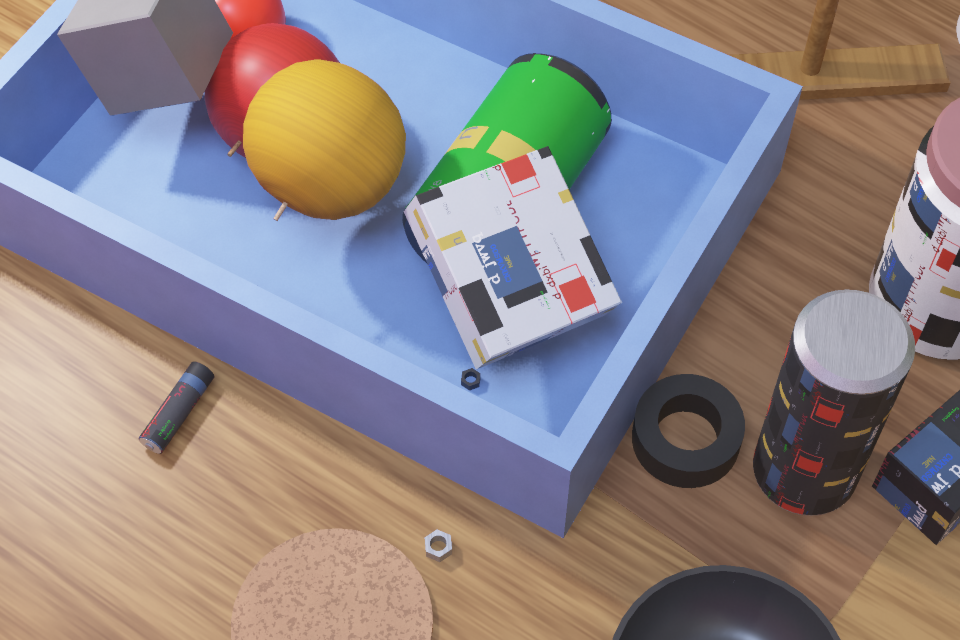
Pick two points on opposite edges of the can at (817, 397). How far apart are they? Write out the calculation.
True size ~ 5.1 cm
Opposite edges: (777, 380), (883, 425)
Size in pixels = sqrt((883 - 777)**2 + (425 - 380)**2) = 115 px
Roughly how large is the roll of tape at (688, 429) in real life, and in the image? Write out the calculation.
True size ~ 5.9 cm
Opposite edges: (677, 486), (699, 375)
Size in pixels = sqrt((699 - 677)**2 + (486 - 375)**2) = 113 px
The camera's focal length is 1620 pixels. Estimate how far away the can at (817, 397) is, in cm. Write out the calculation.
Distance from the camera = focal length * true size / size in pixels = 1620 * 5.1 / 115 = 71.8 cm
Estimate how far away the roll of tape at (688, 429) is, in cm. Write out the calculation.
Distance from the camera = focal length * true size / size in pixels = 1620 * 5.9 / 113 = 84.6 cm
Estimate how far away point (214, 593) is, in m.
0.788
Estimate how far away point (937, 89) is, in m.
0.945
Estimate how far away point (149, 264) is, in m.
0.806
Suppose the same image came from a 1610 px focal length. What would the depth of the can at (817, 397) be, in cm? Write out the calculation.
Distance from the camera = focal length * true size / size in pixels = 1610 * 5.1 / 115 = 71.4 cm
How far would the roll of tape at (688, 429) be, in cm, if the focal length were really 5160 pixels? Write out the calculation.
Distance from the camera = focal length * true size / size in pixels = 5160 * 5.9 / 113 = 269.4 cm
